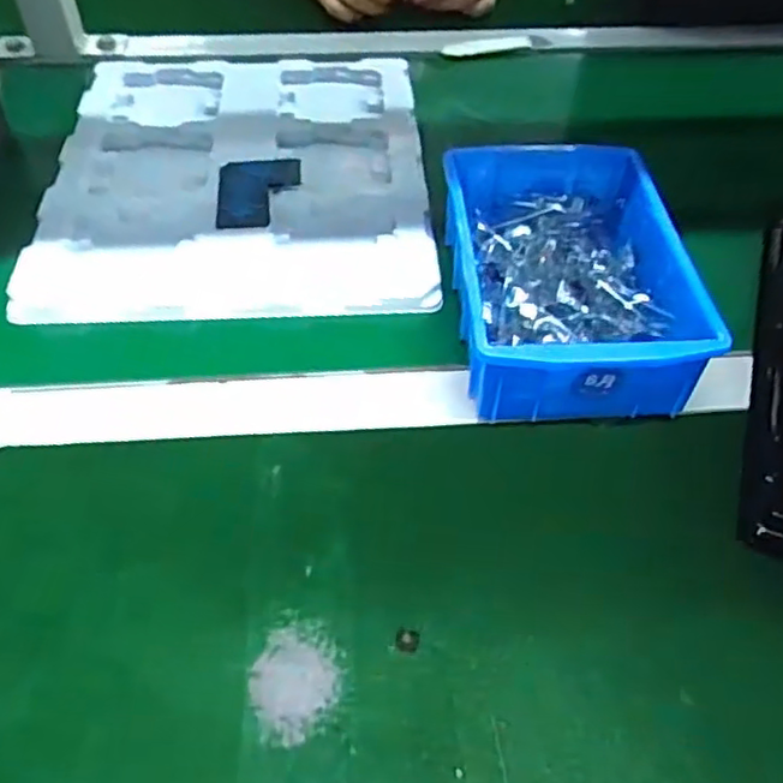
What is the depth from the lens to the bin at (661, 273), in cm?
47.1
